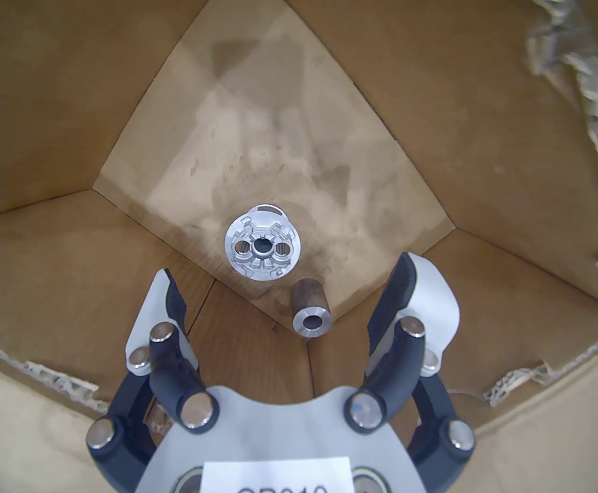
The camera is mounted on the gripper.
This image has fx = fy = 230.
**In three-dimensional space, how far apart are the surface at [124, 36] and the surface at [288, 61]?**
110 mm

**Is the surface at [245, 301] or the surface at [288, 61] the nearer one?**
the surface at [288, 61]

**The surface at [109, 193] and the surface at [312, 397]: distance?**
280 mm

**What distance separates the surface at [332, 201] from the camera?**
219 mm

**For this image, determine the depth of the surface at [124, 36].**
112 mm

